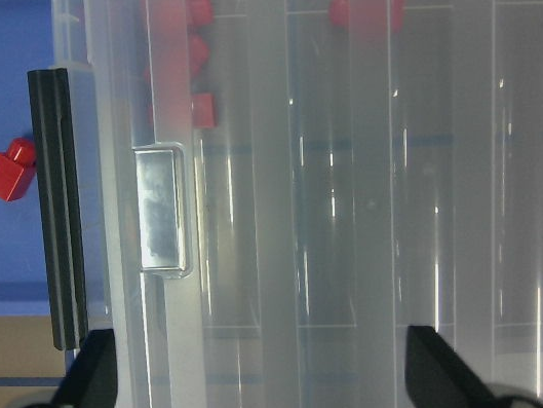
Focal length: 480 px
The lateral offset of the red block at pixel column 8, row 169 from the gripper fingertips is 215 millimetres to the left.
From the wrist cam's viewpoint, getting the tool on the red block at pixel column 8, row 169 means going up.
The red block at pixel column 8, row 169 lies ahead of the gripper tips, along the gripper axis, by 291 millimetres.
